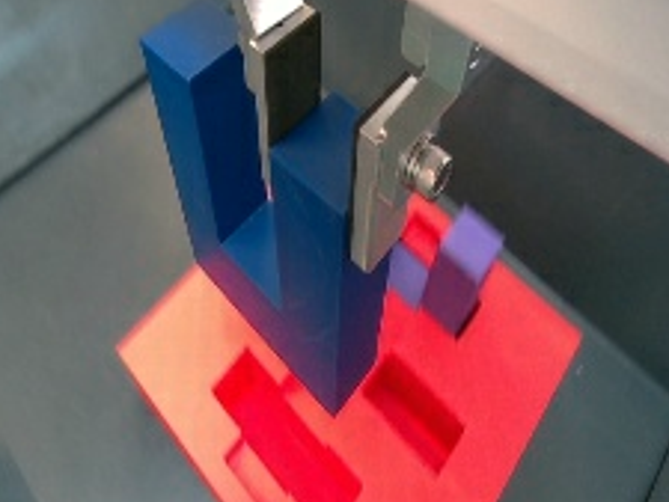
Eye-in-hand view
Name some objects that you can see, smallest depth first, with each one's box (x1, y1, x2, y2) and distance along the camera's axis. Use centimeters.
- purple block: [422, 208, 502, 336], 28.6 cm
- purple block: [390, 244, 428, 309], 35.4 cm

